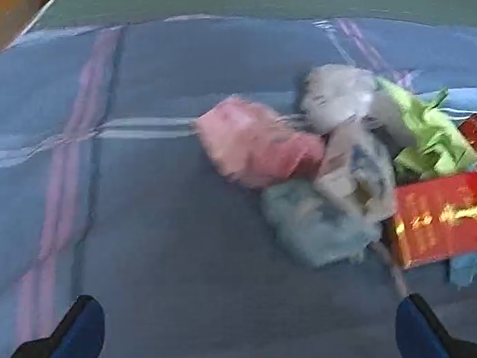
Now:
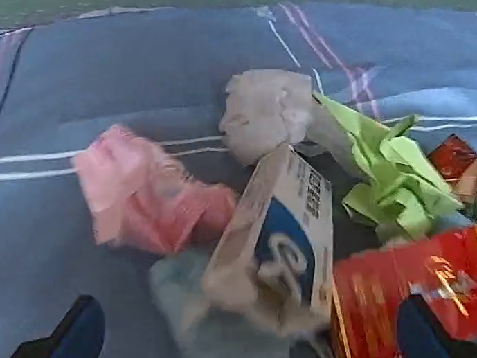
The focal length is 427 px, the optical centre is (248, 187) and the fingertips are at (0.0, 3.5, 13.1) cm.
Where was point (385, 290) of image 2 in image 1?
[429, 207]
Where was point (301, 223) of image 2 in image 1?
[373, 159]
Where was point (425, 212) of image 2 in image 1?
[454, 163]
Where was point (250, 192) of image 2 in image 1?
[336, 141]
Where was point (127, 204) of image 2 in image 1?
[243, 149]
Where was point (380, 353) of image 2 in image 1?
[426, 252]
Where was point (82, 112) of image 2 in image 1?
[188, 91]
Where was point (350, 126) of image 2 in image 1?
[402, 101]
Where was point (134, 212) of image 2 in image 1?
[250, 153]
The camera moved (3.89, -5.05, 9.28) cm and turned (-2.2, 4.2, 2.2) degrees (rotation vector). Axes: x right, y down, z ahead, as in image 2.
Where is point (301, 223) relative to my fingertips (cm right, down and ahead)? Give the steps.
Match in image 1: (373, 159)
Lens distortion: small
Without the rotation = (373, 159) rotated by (2.2, -4.2, -2.2) degrees = (339, 139)
Parallax in y = 139 − 223 = -84 px
Pixels from centre = 139 − 187 = -48 px
Depth = (focal length × move down − pixels from centre × move ahead) / parallax = (427 × (-5.05) − (-48) × 9.28) / (-84) = (-2156.35 − (-445.44)) / (-84) = -1710.91 / (-84) = 20.4 cm
Right of the camera = (x − centre x) × depth / focal length = (301 − 248) × 20.4 / 427 = 2.5 cm
Down from the camera = (y − centre y) × depth / focal length = (223 − 187) × 20.4 / 427 = 1.7 cm
Offset = (right, down, depth) − fingertips = (2.5, 1.7, 20.4) − (0.0, 3.5, 13.1) = (2.5, -1.8, 7.3) cm
If I closed now, would that point be between the fingertips? no
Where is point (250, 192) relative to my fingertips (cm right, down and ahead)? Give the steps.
Match in image 1: (336, 141)
Lens distortion: small
Without the rotation = (336, 141) rotated by (2.2, -4.2, -2.2) degrees = (302, 122)
Parallax in y = 122 − 192 = -70 px
Pixels from centre = 122 − 187 = -65 px
Depth = (focal length × move down − pixels from centre × move ahead) / parallax = (427 × (-5.05) − (-65) × 9.28) / (-70) = (-2156.35 − (-603.2)) / (-70) = -1553.15 / (-70) = 22.2 cm
Right of the camera = (x − centre x) × depth / focal length = (250 − 248) × 22.2 / 427 = 0.1 cm
Down from the camera = (y − centre y) × depth / focal length = (192 − 187) × 22.2 / 427 = 0.3 cm
Offset = (right, down, depth) − fingertips = (0.1, 0.3, 22.2) − (0.0, 3.5, 13.1) = (0.1, -3.2, 9.1) cm
If I closed now, would that point be between the fingertips? no
